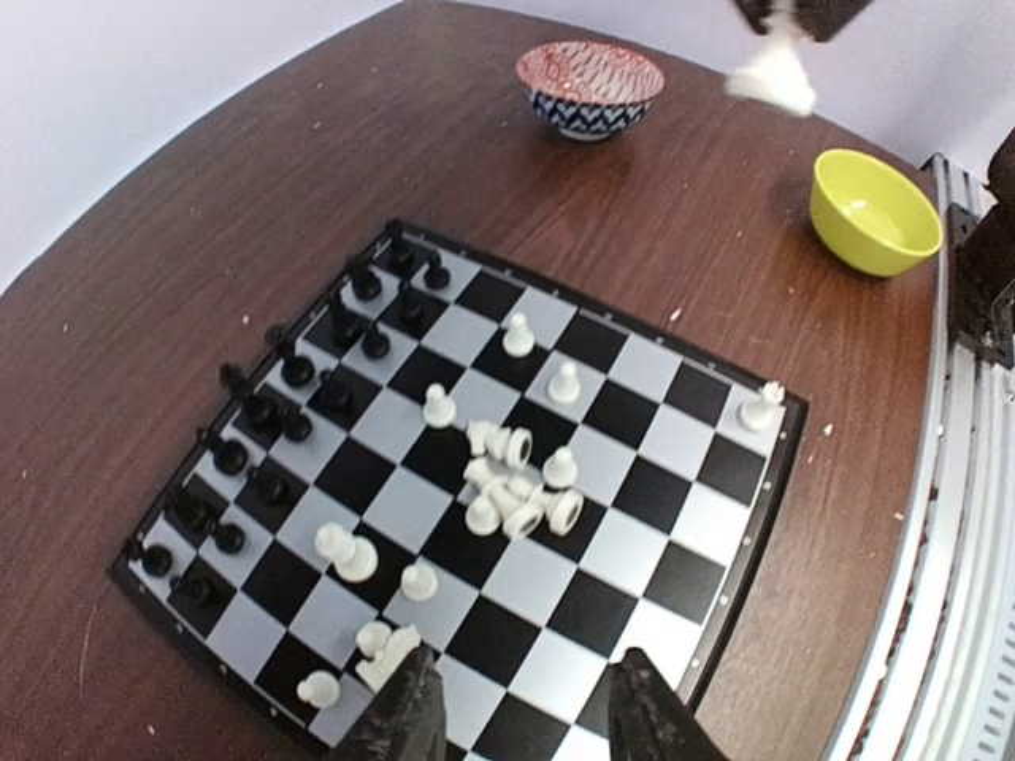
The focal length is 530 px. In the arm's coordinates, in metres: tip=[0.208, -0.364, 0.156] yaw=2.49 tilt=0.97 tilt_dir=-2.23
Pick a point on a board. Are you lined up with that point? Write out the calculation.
Board: pixel (527, 622)
Where the gripper would land if it went straight down: (522, 681)
Gap right in the picture ≈ 0.002 m
Gap up in the picture ≈ 0.027 m
Picture right, in the arm's axes = (cos(yaw), sin(yaw)) = (cos(2.49), sin(2.49)) = (-0.795, 0.606)
Picture up, in the arm's axes = (-sin(yaw), cos(yaw)) = (-0.606, -0.795)
Move = gap right × picture right + gap up × picture up = 0.002 × (-0.795, 0.606) + 0.027 × (-0.606, -0.795) = (-0.018, -0.020) m
Target = tip + move = (0.208, -0.364) + (-0.018, -0.020) = (0.190, -0.384) m
Distance to move = √((-0.018)² + (-0.020)²) = 0.027 m
Lined up (within 0.02 m)? 0.027 ≥ 0.02, so no
